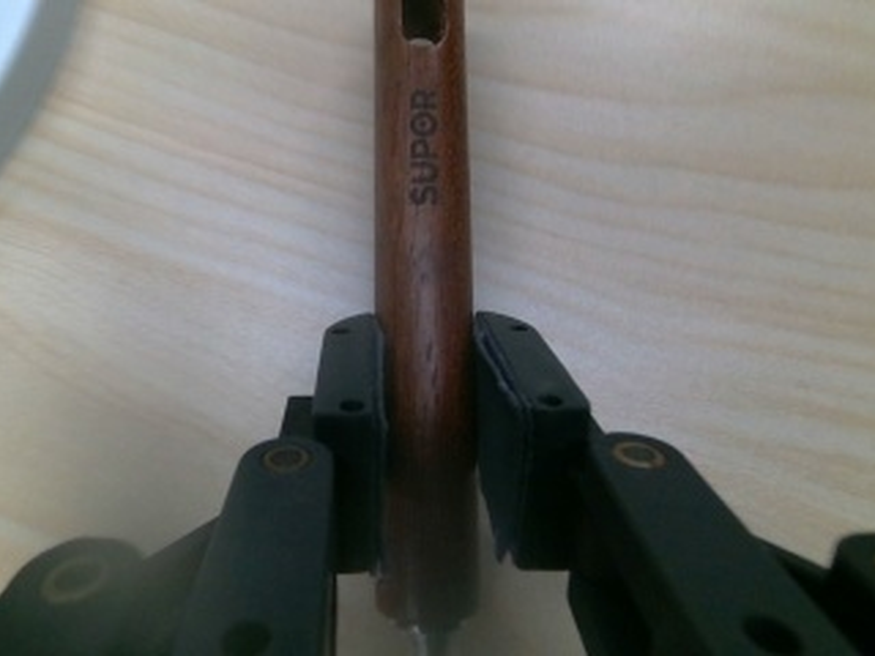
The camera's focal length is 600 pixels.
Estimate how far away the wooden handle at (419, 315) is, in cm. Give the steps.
Physical size ≈ 1.4 cm
Opposite edges: (378, 315), (469, 315)
Apparent size = 469 - 378 = 91 px
Depth = focal length · physical size / apparent size = 600 · 1.4 / 91 = 9.2 cm
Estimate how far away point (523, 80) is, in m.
0.131
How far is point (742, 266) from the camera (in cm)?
12.1
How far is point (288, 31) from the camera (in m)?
0.136
